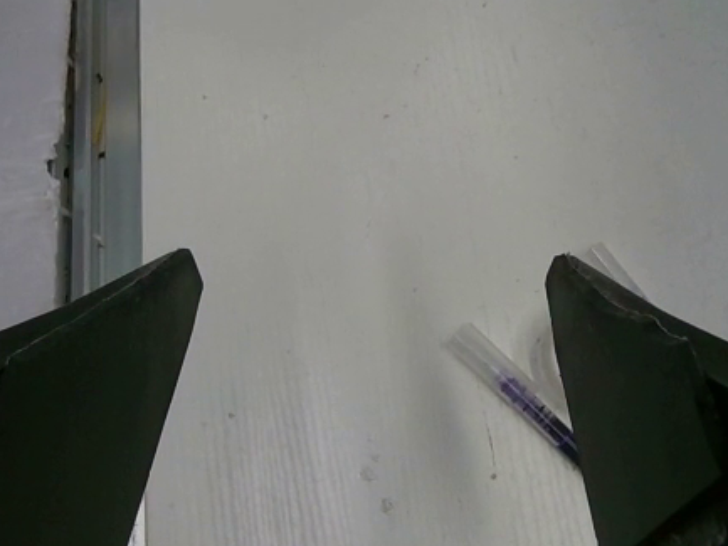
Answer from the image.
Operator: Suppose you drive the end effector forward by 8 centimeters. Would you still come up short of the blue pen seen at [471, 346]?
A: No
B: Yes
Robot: A
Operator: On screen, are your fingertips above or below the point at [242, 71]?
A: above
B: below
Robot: B
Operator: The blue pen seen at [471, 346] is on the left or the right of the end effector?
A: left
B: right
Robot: B
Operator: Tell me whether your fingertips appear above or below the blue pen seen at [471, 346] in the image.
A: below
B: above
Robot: B
